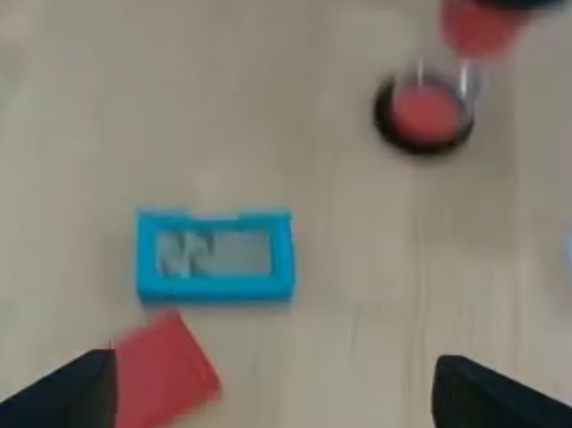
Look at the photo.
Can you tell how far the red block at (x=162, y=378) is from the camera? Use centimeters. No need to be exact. around 24 cm
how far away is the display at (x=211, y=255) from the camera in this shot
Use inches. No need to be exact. around 10 in
